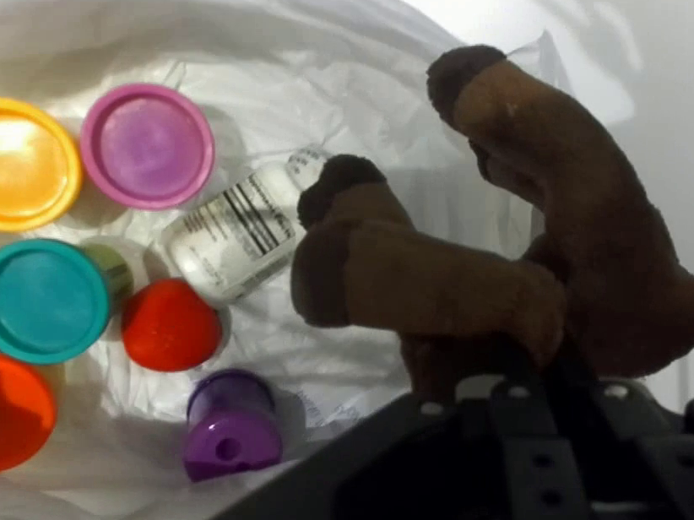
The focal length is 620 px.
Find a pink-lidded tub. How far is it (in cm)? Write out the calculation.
Position in the image: (148, 148)
Endpoints: (146, 83), (146, 210)
Apparent size = 210 − 83 = 127 px
Actual size ≈ 5.1 cm
Depth = focal length × actual size / apparent size = 620 × 5.1 / 127 = 24.9 cm
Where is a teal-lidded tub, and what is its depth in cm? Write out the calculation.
Position in the image: (41, 300)
Endpoints: (40, 239), (40, 365)
Apparent size = 365 − 239 = 126 px
Actual size ≈ 5.0 cm
Depth = focal length × actual size / apparent size = 620 × 5.0 / 126 = 24.6 cm
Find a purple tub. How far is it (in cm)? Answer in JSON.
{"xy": [233, 431], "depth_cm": 29.4}
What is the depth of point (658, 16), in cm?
36.2
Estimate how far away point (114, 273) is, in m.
0.27
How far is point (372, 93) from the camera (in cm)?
31.4
